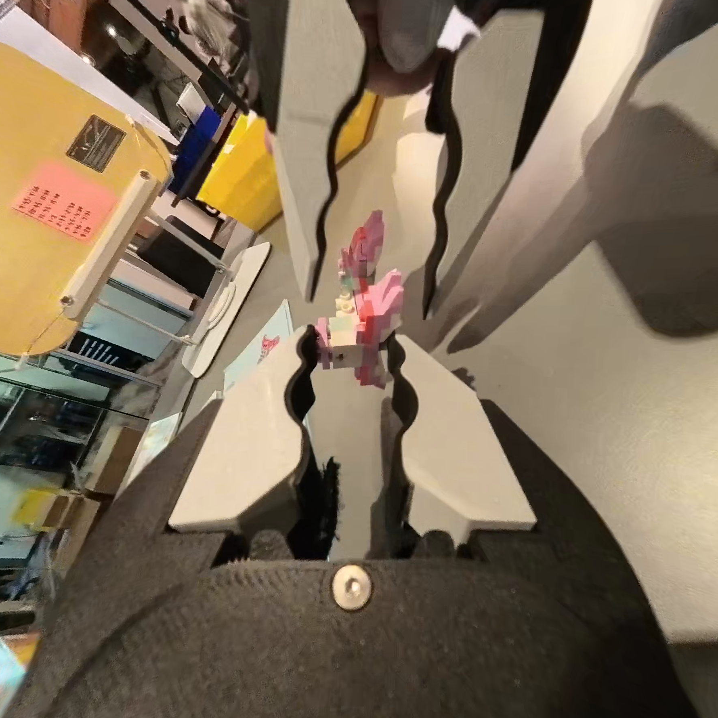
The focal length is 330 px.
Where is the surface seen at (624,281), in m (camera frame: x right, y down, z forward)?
(0.106, -0.031, 0.132)

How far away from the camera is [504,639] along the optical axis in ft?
0.145

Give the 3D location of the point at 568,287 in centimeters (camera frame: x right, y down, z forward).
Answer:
(9.3, -3.2, 14.6)

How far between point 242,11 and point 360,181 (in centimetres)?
237.9

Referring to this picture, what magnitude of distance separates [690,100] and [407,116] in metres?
0.261

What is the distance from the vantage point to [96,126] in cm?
42.7

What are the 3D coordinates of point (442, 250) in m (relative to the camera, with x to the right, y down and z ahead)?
(0.035, -0.045, 0.137)

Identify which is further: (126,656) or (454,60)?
(454,60)

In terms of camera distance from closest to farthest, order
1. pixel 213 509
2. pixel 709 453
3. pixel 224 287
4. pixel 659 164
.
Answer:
1. pixel 213 509
2. pixel 709 453
3. pixel 659 164
4. pixel 224 287

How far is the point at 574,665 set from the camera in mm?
42

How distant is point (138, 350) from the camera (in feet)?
14.263

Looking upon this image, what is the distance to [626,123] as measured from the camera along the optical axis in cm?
16.2

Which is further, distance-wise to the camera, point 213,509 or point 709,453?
point 709,453

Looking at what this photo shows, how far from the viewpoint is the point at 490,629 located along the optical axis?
4.5cm

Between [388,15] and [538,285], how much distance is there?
0.121 metres

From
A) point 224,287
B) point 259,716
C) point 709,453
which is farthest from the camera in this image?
point 224,287

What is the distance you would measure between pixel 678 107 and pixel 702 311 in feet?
0.345

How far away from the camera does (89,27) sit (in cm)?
467.9

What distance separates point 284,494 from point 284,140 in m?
0.115

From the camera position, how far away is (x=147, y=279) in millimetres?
3837

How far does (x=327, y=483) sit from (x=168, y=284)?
4567 millimetres

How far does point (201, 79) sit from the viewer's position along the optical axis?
218.6 centimetres
